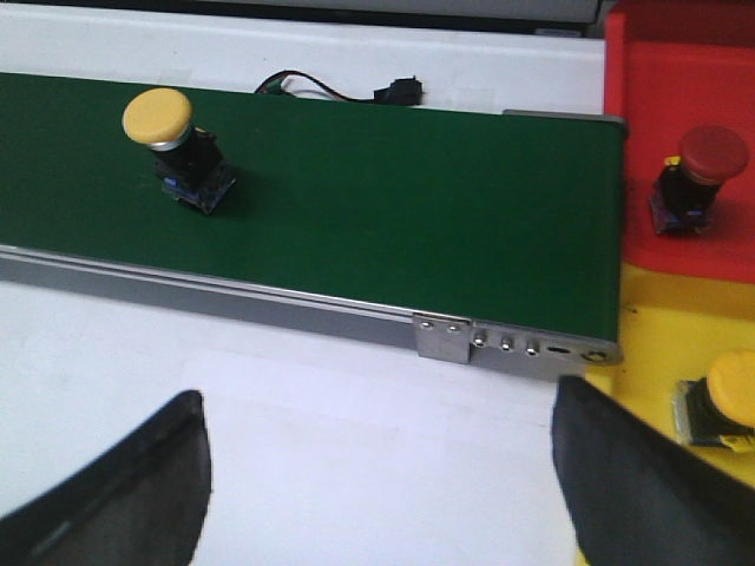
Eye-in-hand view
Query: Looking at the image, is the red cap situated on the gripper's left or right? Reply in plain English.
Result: Pretty sure it's right.
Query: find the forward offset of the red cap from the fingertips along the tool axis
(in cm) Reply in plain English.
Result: Roughly 24.7 cm ahead of the tips.
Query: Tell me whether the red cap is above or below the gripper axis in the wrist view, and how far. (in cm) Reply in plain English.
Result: Offset is 1.4 cm up.
